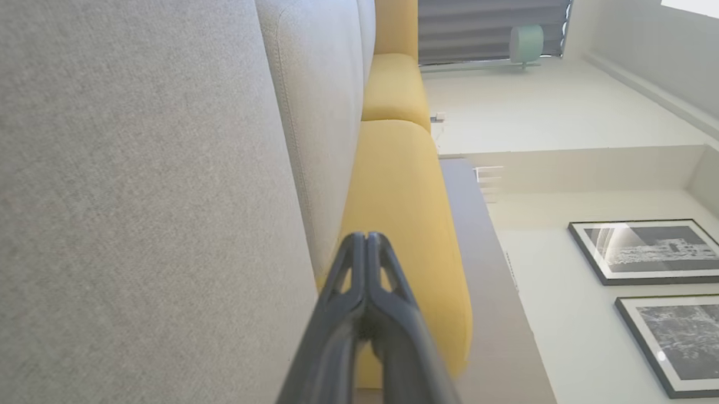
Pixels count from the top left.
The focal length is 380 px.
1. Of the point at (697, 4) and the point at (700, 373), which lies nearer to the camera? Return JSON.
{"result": "point at (700, 373)"}
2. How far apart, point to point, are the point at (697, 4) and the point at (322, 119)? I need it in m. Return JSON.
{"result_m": 2.90}
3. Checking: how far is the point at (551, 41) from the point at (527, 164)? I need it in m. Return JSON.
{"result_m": 2.18}
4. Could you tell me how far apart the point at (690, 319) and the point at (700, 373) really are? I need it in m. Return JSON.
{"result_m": 0.25}
